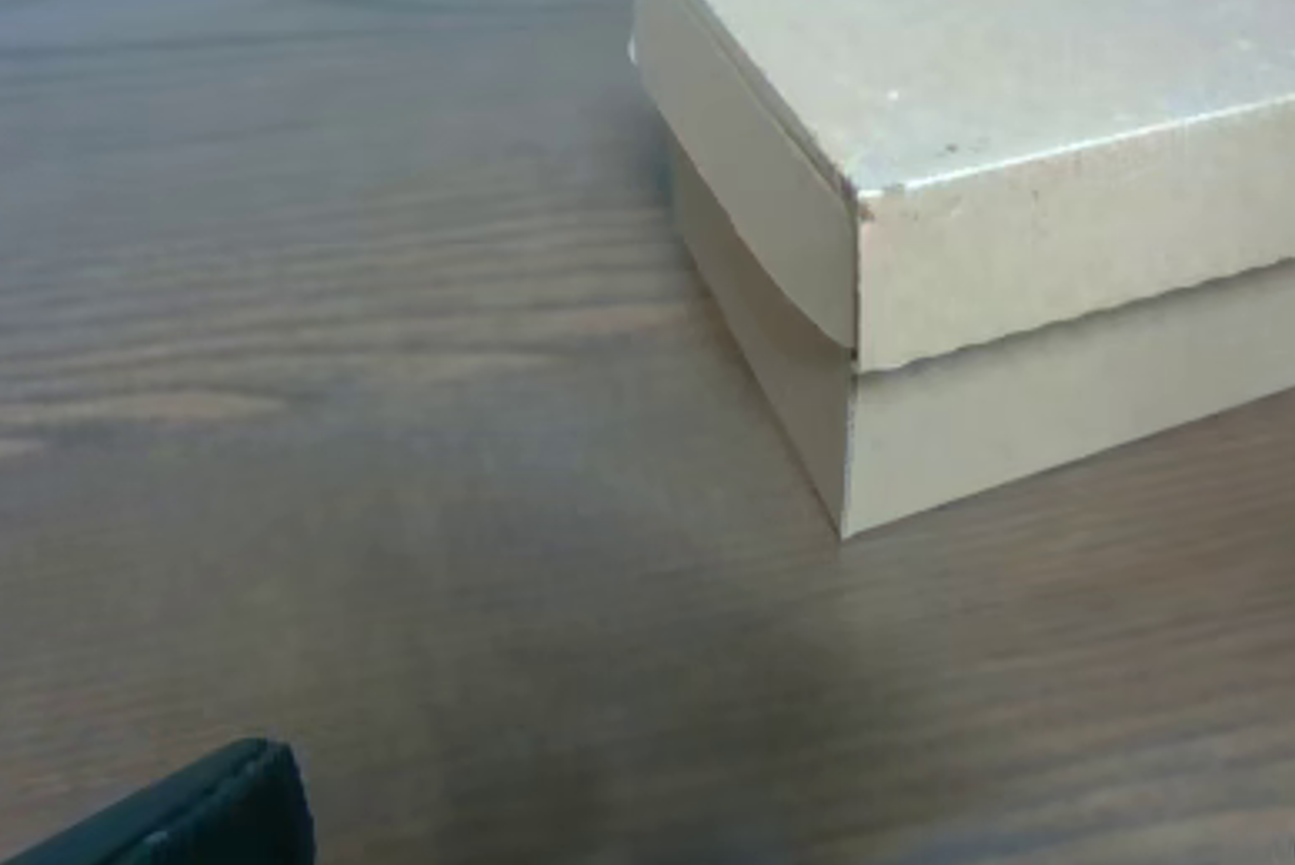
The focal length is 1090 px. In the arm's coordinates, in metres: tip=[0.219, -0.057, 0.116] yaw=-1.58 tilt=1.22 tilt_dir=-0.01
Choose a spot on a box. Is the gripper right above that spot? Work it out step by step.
Box: pixel (1119, 115)
Going straight down, the gripper lands: below the picture
Gap right in the picture ≈ 0.063 m
Gap up in the picture ≈ 0.148 m
Picture right, in the arm's axes = (cos(yaw), sin(yaw)) = (cos(-1.58), sin(-1.58)) = (-0.009, -1.000)
Picture up, in the arm's axes = (-sin(yaw), cos(yaw)) = (1.000, -0.009)
Move = gap right × picture right + gap up × picture up = 0.063 × (-0.009, -1.000) + 0.148 × (1.000, -0.009) = (0.147, -0.064) m
Target = tip + move = (0.219, -0.057) + (0.147, -0.064) = (0.366, -0.121) m
Distance to move = √(0.147² + (-0.064)²) = 0.160 m
Lined up (within 0.02 m)? 0.160 ≥ 0.02, so no
